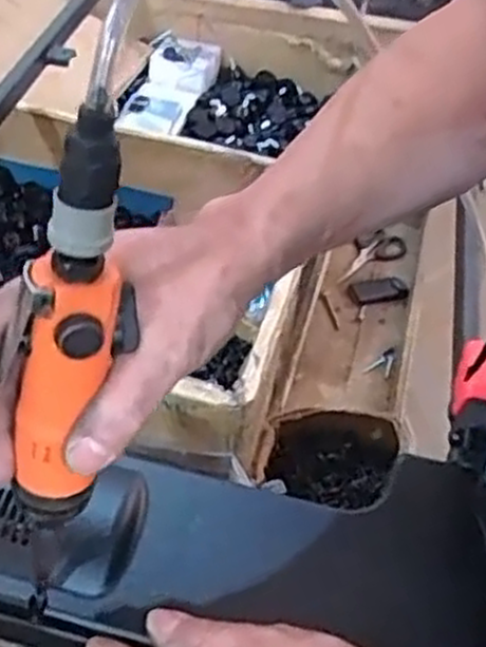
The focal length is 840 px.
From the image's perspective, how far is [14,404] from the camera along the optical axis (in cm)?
38.0

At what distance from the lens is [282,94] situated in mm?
1147

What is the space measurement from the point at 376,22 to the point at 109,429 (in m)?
0.953

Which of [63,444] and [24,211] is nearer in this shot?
[63,444]

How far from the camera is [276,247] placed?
1.338ft

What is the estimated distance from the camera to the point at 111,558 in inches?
19.13

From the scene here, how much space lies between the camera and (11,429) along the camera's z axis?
1.247ft

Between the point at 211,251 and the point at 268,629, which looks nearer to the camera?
the point at 211,251

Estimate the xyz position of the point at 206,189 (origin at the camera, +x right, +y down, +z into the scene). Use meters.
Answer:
(-0.041, -0.151, 0.936)

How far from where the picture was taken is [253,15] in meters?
1.141

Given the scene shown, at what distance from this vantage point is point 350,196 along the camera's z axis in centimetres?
43.3

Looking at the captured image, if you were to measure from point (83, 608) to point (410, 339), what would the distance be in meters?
0.597

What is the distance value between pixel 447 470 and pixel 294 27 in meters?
0.754

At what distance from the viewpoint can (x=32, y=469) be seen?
37.8 cm

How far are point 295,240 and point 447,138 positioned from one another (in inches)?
4.42

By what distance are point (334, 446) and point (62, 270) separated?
529 mm

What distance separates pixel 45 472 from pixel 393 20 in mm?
963

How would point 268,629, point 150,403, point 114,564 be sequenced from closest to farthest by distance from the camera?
point 150,403 → point 268,629 → point 114,564

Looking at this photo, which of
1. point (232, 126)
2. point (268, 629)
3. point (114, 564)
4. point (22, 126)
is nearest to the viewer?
point (268, 629)

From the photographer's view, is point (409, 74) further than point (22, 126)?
No

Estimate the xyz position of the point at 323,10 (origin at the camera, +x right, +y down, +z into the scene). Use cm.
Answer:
(11.2, -43.3, 114.2)

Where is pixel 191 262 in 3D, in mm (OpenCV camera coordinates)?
(-23, -28, 382)

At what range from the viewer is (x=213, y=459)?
2.241ft
